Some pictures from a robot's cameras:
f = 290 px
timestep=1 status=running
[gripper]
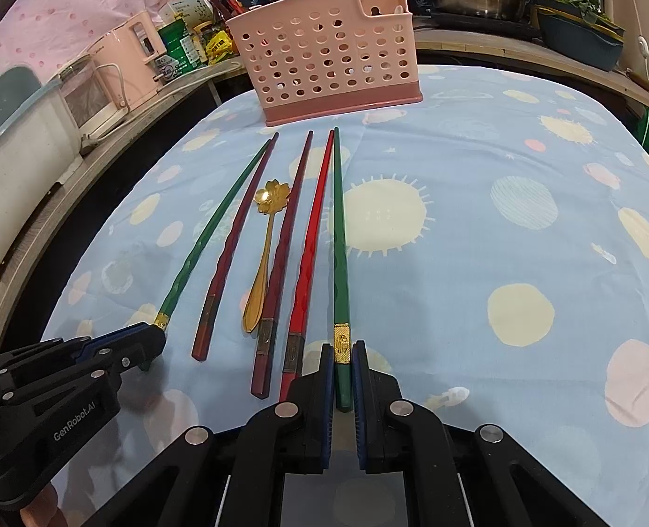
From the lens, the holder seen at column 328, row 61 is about 25 centimeters away.
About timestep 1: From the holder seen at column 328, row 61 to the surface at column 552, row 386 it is 33 centimeters.
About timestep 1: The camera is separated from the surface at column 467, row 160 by 19 centimeters.
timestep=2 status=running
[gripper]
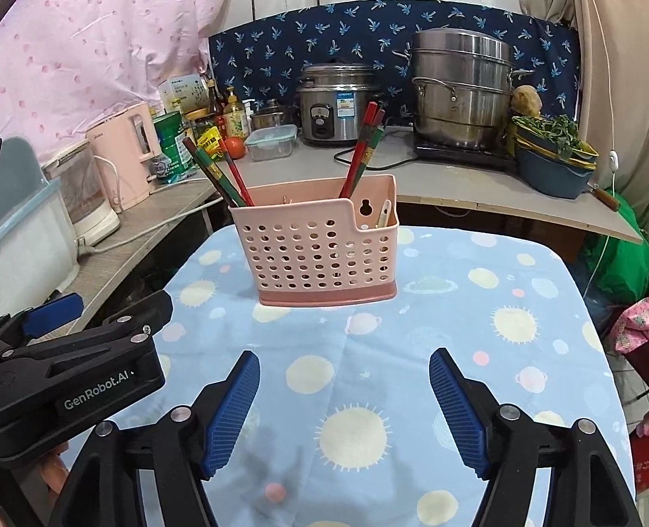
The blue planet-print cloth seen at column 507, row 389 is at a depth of 24 centimeters.
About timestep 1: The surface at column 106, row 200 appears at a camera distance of 49 centimeters.
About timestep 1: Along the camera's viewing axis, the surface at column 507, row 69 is 38 centimeters out.
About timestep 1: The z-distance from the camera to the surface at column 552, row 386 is 9 centimeters.
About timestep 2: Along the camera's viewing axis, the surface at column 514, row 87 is 70 centimeters out.
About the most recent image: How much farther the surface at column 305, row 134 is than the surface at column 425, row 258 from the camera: 41 centimeters.
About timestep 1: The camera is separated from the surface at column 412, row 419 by 7 centimeters.
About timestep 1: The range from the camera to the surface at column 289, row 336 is 14 centimeters.
